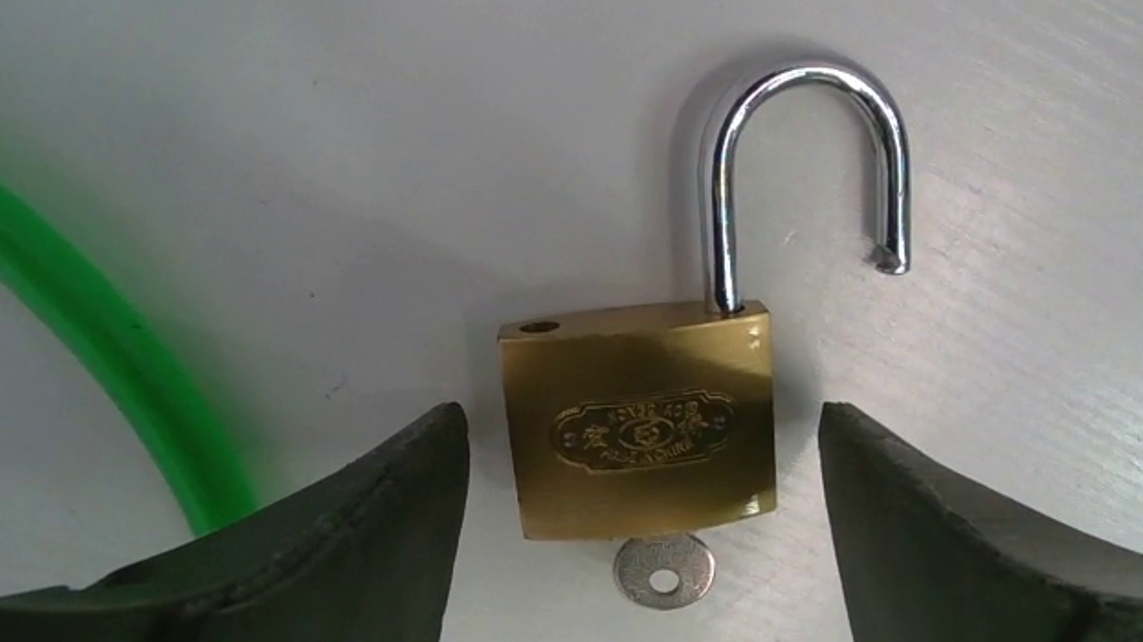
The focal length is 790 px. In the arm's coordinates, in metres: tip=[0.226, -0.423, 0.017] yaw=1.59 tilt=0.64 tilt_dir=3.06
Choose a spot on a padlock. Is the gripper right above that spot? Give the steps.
Padlock: at (635, 382)
Spot straight below the gripper: (645, 419)
Gap right in the picture ≈ -0.003 m
Gap up in the picture ≈ 0.011 m
Picture right, in the arm's axes = (cos(yaw), sin(yaw)) = (cos(1.59), sin(1.59)) = (-0.019, 1.000)
Picture up, in the arm's axes = (-sin(yaw), cos(yaw)) = (-1.000, -0.019)
Move = gap right · picture right + gap up · picture up = -0.003 · (-0.019, 1.000) + 0.011 · (-1.000, -0.019) = (-0.011, -0.003) m
Target = tip + move = (0.226, -0.423) + (-0.011, -0.003) = (0.215, -0.426) m
Distance to move = √((-0.011)² + (-0.003)²) = 0.011 m
Lined up (within 0.02 m)? 0.011 < 0.02, so yes
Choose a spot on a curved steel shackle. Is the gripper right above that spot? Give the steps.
Curved steel shackle: at (819, 70)
Spot straight below the gripper: (645, 419)
Gap right in the picture ≈ 0.030 m
Gap up in the picture ≈ 0.062 m
Picture right, in the arm's axes = (cos(yaw), sin(yaw)) = (cos(1.59), sin(1.59)) = (-0.019, 1.000)
Picture up, in the arm's axes = (-sin(yaw), cos(yaw)) = (-1.000, -0.019)
Move = gap right · picture right + gap up · picture up = 0.030 · (-0.019, 1.000) + 0.062 · (-1.000, -0.019) = (-0.063, 0.029) m
Target = tip + move = (0.226, -0.423) + (-0.063, 0.029) = (0.163, -0.394) m
Distance to move = √((-0.063)² + 0.029²) = 0.069 m
Lined up (within 0.02 m)? 0.069 ≥ 0.02, so no
